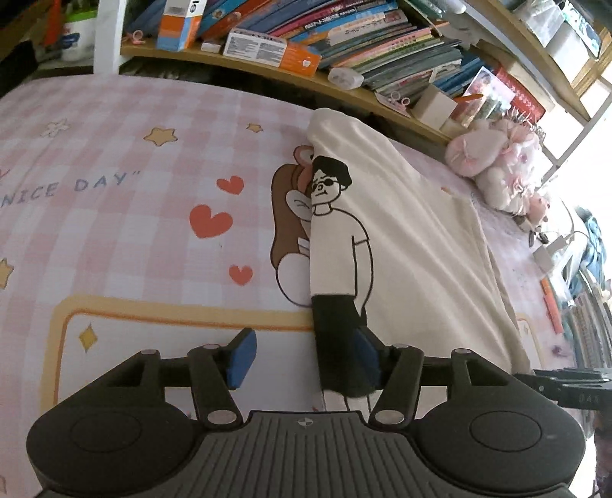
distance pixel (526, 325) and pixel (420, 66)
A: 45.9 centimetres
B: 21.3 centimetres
A
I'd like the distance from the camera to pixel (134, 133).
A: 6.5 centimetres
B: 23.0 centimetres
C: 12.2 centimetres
B
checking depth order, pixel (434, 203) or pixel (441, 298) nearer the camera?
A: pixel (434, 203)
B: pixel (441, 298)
B
